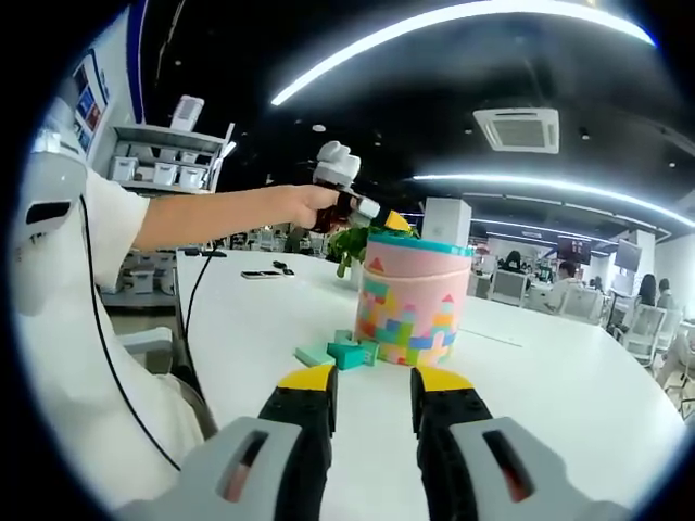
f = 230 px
depth to the surface at (189, 286): 2 ft
range to the surface at (532, 192): 12 ft
estimated depth of the surface at (446, 169): 13 ft
